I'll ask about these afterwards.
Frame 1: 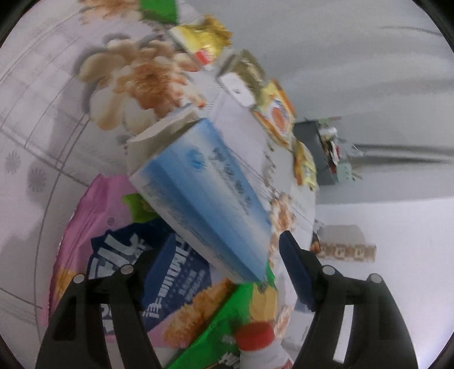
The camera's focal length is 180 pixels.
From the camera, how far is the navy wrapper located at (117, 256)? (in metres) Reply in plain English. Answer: Its depth is about 0.097 m.
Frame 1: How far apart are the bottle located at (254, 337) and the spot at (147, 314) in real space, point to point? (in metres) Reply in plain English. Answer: I'd say 0.118 m.
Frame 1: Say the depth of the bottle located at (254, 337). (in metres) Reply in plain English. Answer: Estimated at 0.140 m.
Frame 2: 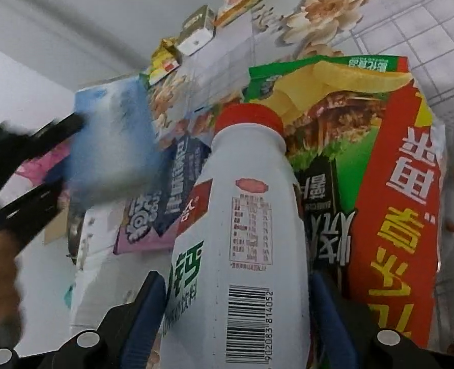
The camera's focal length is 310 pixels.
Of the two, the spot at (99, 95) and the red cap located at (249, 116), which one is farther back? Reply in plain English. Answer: The spot at (99, 95).
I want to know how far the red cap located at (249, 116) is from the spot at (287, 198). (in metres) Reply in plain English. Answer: They're about 0.056 m apart.
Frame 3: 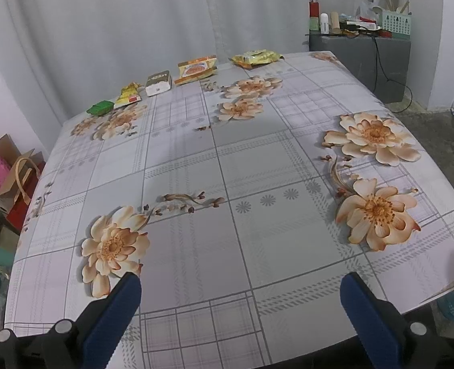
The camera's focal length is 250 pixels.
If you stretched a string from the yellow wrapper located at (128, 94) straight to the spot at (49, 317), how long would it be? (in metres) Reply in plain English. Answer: Best guess: 0.478 m.
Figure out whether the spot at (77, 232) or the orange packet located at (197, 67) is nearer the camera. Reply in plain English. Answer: Pretty sure it's the spot at (77, 232).
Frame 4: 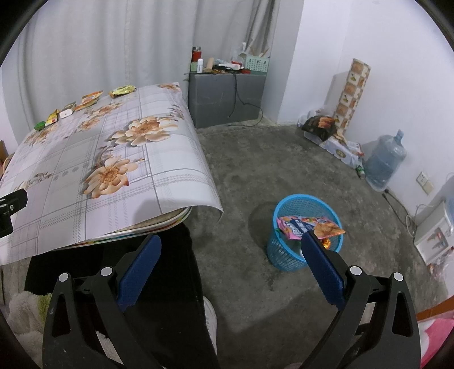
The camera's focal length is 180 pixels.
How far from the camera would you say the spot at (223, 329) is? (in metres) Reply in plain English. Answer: Approximately 0.455 m.
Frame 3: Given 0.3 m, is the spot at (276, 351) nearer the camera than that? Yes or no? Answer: Yes
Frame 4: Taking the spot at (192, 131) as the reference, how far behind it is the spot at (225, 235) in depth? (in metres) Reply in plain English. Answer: The spot at (225, 235) is farther by 0.362 m.
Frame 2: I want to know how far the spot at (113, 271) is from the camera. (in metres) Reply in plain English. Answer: Maybe 0.328 m.
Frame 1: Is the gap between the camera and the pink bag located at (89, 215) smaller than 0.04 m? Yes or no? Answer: No
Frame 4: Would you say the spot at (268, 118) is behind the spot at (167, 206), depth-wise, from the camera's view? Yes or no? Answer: Yes
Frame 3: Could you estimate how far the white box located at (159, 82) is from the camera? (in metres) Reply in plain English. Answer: The white box located at (159, 82) sits about 0.508 m away.
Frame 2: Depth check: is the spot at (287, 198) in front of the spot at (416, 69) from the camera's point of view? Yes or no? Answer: Yes
